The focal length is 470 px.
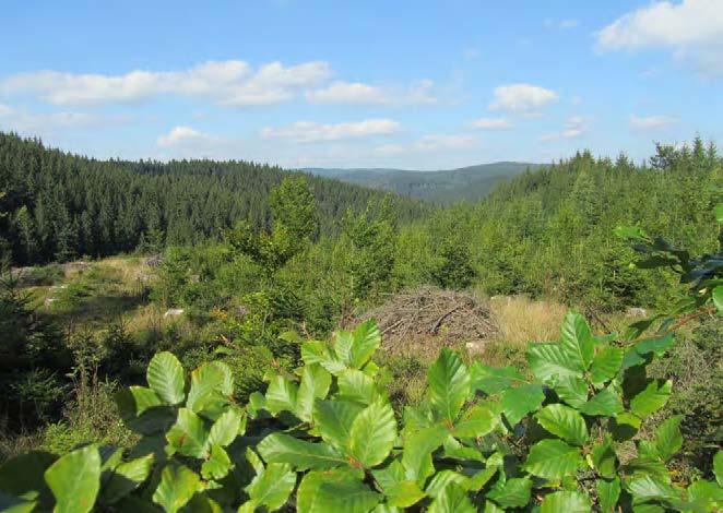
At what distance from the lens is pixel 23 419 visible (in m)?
5.50

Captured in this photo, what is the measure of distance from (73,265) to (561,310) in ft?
102

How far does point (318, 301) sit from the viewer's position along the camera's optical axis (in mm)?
8516

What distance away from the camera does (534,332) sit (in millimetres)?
7562

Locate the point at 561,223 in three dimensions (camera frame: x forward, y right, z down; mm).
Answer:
(27438, 11822, -1965)

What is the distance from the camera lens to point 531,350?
0.76 meters

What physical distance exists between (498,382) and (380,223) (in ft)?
64.7

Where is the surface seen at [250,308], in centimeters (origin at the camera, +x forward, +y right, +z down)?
(774, -185, 86)

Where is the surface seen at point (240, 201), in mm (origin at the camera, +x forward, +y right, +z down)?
(78688, -20417, -9331)

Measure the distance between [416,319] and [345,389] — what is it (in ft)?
25.9

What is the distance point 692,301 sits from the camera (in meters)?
1.03

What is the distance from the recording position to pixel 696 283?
43.6 inches

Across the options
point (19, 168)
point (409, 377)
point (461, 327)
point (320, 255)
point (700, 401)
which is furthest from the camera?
point (19, 168)

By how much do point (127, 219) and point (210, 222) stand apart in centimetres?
1379

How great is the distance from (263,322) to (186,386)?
6.26m

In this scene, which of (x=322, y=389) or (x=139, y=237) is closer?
(x=322, y=389)

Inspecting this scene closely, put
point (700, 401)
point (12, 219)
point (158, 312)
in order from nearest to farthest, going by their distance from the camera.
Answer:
point (700, 401)
point (158, 312)
point (12, 219)

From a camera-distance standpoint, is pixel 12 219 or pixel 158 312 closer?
pixel 158 312

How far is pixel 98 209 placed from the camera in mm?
57438

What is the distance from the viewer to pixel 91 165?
241 feet

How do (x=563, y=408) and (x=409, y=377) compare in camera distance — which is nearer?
(x=563, y=408)

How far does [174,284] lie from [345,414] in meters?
19.2

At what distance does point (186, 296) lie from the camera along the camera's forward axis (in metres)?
17.8
